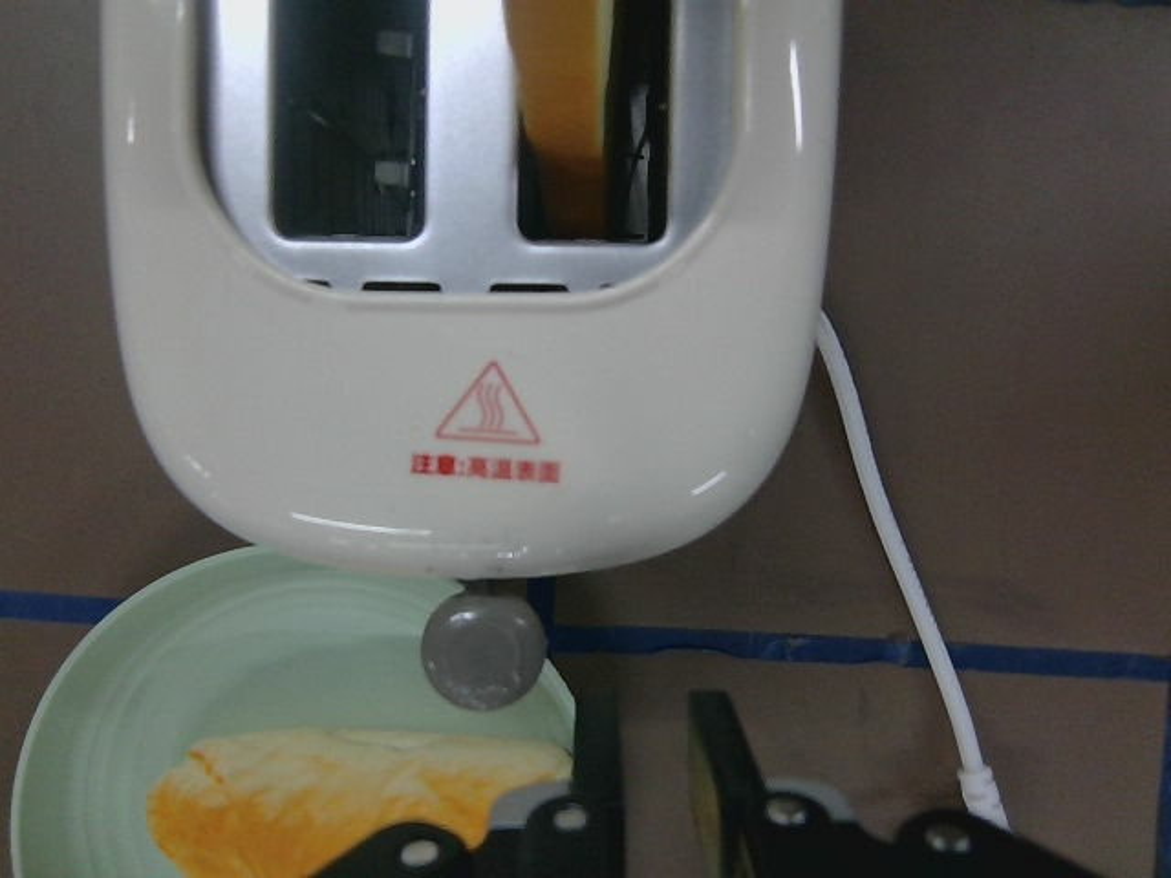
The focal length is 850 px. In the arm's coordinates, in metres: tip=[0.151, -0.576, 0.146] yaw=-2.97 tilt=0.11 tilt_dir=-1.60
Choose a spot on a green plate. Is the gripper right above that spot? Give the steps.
Green plate: at (246, 641)
Spot straight below the gripper: (616, 609)
Gap right in the image: about -0.129 m
Gap up in the image: about -0.008 m
Image right, in the arm's axes = (cos(yaw), sin(yaw)) = (cos(-2.97), sin(-2.97)) = (-0.985, -0.171)
Image up, in the arm's axes = (-sin(yaw), cos(yaw)) = (0.171, -0.985)
Move = gap right * image right + gap up * image up = -0.129 * (-0.985, -0.171) + (-0.008) * (0.171, -0.985) = (0.126, 0.030) m
Goal = tip + move = (0.151, -0.576) + (0.126, 0.030) = (0.277, -0.546) m
Length of the move = sqrt(0.126^2 + 0.030^2) = 0.130 m
Lined up (within 0.02 m)? 0.130 >= 0.02, so no
